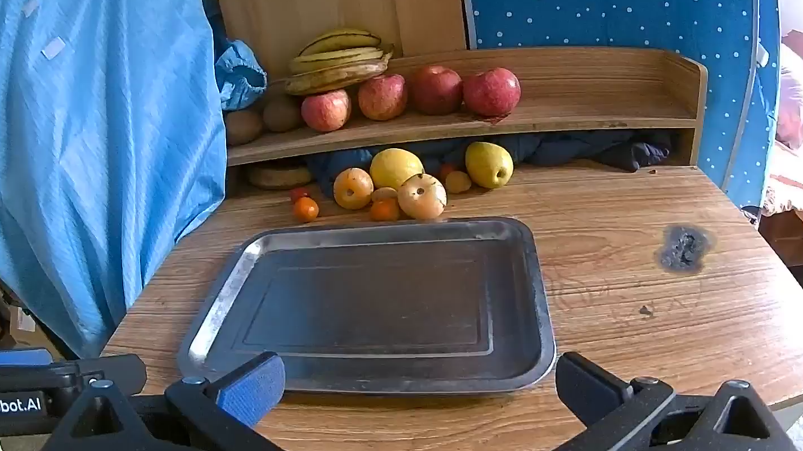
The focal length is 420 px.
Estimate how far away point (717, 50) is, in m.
0.458
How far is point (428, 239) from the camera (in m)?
0.415
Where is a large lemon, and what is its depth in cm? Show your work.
Location: (394, 165)
Endpoints: (373, 181), (413, 154)
Apparent span = sqrt((413 - 373)^2 + (181 - 154)^2) = 48 px
True span: about 5.6 cm
Distance = focal length * true span / apparent span = 420 * 5.6 / 48 = 49.0 cm
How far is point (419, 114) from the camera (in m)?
0.521
